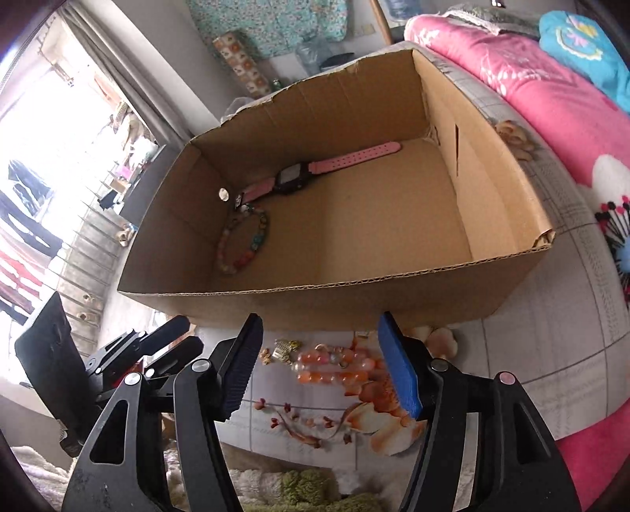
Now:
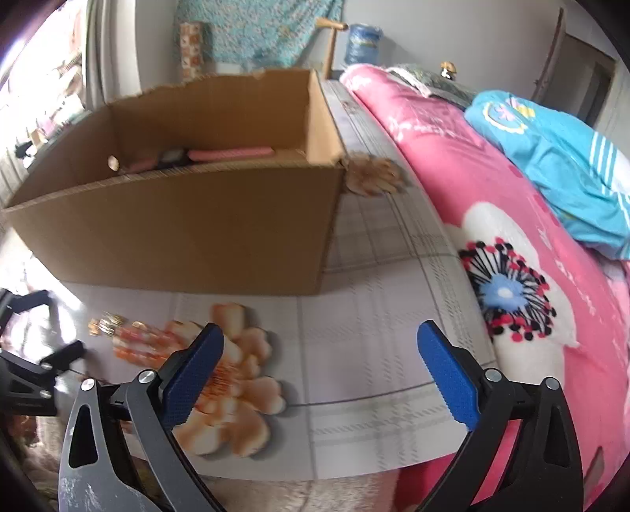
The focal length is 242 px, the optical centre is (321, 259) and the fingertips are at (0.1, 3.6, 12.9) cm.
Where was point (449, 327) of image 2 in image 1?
[600, 302]
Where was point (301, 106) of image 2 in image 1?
[415, 91]
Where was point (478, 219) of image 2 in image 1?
[604, 176]
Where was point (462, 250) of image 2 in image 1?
[597, 213]
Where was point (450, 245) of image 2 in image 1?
[589, 210]
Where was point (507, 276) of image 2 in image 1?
out of view
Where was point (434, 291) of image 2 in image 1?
[587, 266]
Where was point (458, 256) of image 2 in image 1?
[596, 221]
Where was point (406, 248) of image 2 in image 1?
[557, 222]
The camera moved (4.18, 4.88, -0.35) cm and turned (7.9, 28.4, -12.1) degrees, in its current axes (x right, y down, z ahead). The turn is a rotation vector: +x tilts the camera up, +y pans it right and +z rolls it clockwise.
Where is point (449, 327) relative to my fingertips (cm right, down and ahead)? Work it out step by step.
Match in image 1: (600, 302)
Lens distortion: too large to triangulate
Estimated depth ≈ 15.3 cm
Right of the camera ≈ 9.2 cm
Down from the camera ≈ 4.9 cm
From the fingertips = (right, down, depth) − fingertips = (9.2, 4.9, 15.3) − (0.1, 3.6, 12.9) = (9.1, 1.3, 2.4) cm
Is that point where the fingertips would close? no
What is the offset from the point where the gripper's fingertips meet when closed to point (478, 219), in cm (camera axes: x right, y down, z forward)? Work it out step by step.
Match in image 1: (604, 176)
Lens distortion: too large to triangulate
Estimated depth ≈ 22.1 cm
Right of the camera ≈ 17.0 cm
Down from the camera ≈ -4.3 cm
From the fingertips = (right, down, depth) − fingertips = (17.0, -4.3, 22.1) − (0.1, 3.6, 12.9) = (16.9, -7.9, 9.2) cm
Is that point where the fingertips would close? no
